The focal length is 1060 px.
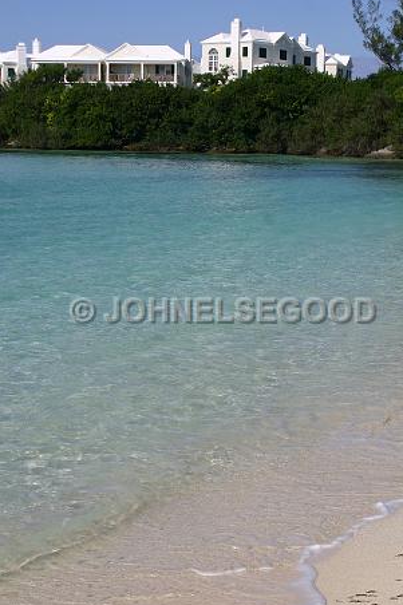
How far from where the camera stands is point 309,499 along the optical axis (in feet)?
17.5

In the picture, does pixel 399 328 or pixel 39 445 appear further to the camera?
pixel 399 328

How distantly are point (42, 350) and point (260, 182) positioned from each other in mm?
31500

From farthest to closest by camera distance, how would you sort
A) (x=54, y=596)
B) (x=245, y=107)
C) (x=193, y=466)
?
1. (x=245, y=107)
2. (x=193, y=466)
3. (x=54, y=596)

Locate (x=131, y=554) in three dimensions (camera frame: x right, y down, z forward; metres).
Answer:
(-0.31, 1.11, 4.67)

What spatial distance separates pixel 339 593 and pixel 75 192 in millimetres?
30628

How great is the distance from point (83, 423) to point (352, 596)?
10.4 ft

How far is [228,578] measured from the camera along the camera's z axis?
4329 mm

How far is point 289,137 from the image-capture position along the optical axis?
233 feet

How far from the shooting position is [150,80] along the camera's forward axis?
78.9m

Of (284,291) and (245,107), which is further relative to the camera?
(245,107)

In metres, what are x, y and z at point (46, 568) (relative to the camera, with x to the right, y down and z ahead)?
(-0.66, 1.13, 4.54)

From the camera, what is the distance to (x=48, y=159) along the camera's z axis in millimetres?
59387

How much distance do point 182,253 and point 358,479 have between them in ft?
40.0

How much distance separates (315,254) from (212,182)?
23.1 m

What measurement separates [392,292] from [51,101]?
66.2 meters

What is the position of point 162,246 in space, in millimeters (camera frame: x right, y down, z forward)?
(-684, -979, 18766)

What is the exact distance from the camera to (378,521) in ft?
16.3

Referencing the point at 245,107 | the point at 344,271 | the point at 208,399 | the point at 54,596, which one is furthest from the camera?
the point at 245,107

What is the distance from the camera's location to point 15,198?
30532 mm

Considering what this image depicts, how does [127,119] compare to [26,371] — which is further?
[127,119]

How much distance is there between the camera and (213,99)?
2864 inches

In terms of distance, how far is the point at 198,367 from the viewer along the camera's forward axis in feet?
28.4
